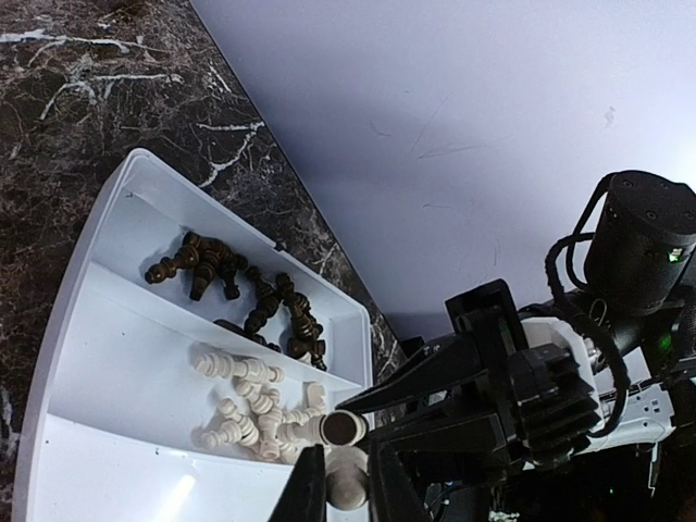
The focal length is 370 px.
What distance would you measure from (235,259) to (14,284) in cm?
16.6

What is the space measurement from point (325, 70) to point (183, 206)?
0.29m

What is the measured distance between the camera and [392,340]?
1.675 feet

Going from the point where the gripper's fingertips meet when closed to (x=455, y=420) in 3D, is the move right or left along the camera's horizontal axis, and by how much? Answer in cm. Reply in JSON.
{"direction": "right", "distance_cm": 5.3}

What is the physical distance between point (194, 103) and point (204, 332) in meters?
0.23

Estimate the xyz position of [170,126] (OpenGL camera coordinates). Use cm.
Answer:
(-14.5, 11.7, -28.6)

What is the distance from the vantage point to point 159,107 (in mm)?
281

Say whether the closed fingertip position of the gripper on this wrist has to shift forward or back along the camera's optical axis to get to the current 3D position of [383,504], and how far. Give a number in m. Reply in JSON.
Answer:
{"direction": "back", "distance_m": 0.031}

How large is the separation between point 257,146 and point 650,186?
36.5 centimetres

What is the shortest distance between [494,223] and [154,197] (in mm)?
425

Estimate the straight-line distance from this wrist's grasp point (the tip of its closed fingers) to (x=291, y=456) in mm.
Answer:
198

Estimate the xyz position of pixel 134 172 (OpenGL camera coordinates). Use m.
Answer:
(-0.131, 0.058, -0.212)

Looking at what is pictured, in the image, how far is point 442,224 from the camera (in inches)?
19.91

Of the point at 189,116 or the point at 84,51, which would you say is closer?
the point at 84,51

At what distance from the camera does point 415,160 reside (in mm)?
468

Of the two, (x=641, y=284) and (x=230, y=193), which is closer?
(x=641, y=284)

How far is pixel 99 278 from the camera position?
0.575 ft

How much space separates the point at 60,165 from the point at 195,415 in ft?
0.61

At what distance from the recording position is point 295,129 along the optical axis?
47.9 cm

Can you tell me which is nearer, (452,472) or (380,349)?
(452,472)

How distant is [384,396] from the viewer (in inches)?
6.85

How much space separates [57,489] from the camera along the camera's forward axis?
0.12 meters

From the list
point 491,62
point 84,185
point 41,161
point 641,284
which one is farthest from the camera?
point 491,62

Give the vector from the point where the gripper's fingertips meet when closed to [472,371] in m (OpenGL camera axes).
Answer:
(0.061, 0.003, -0.072)

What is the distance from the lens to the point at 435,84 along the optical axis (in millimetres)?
412

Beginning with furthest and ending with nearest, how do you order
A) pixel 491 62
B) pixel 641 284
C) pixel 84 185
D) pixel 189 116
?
pixel 491 62
pixel 189 116
pixel 84 185
pixel 641 284

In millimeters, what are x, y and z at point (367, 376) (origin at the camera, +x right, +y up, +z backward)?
(29, -114, -362)
